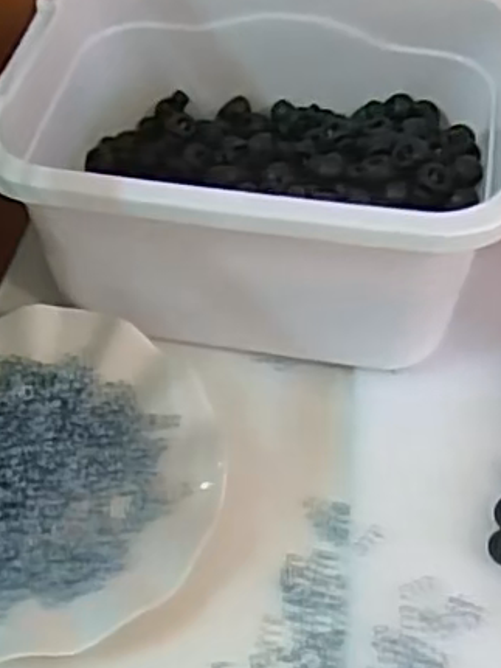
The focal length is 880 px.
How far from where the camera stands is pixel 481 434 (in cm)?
44.7

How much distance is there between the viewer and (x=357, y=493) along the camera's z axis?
42.8 centimetres

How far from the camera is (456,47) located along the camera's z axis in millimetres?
490

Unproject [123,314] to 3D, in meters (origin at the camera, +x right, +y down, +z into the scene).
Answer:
(-0.068, -0.010, 0.469)

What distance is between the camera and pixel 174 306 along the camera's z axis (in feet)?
1.50

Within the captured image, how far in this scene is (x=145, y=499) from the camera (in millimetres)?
410

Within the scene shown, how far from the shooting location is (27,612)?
367 millimetres

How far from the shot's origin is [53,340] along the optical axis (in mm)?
463

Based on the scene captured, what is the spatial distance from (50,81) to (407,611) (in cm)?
31.7

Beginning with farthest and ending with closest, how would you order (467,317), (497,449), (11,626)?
(467,317), (497,449), (11,626)

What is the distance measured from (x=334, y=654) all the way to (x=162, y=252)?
199 millimetres

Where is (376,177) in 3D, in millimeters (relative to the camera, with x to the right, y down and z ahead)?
(61, -75, 446)

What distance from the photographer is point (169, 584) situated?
0.38 m

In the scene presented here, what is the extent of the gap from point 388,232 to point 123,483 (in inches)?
6.66

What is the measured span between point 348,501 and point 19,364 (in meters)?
0.18

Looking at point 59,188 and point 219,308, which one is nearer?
point 59,188

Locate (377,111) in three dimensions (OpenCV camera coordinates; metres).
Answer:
(0.070, -0.122, 0.511)

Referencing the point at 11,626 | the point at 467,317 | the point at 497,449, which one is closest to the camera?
the point at 11,626

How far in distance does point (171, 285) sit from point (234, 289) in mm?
33

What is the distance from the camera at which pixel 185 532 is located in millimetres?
394

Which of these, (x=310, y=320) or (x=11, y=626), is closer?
(x=11, y=626)

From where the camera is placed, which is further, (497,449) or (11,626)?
(497,449)

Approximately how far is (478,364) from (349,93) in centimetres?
17.3
